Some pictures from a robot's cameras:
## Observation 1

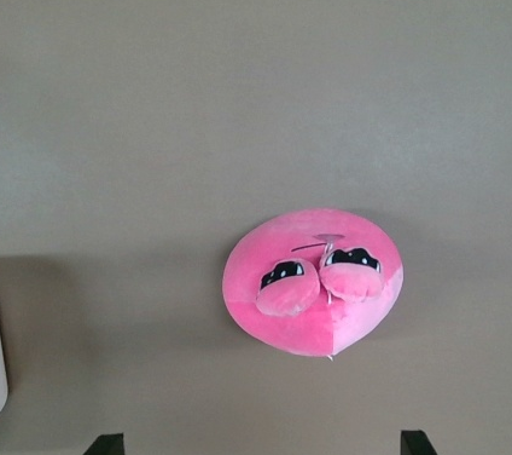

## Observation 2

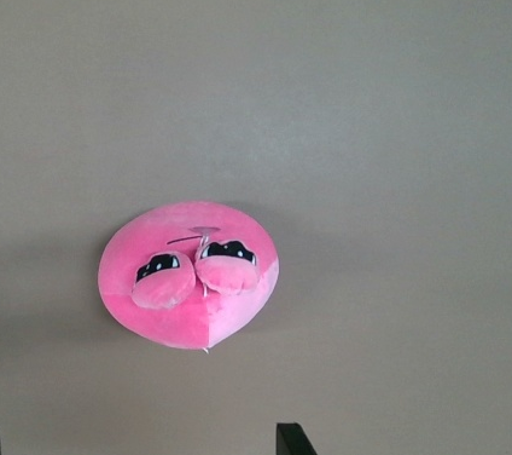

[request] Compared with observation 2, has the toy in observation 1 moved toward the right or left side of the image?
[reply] Right
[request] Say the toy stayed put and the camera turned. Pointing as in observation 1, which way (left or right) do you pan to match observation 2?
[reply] Right
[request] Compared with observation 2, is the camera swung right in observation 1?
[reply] No
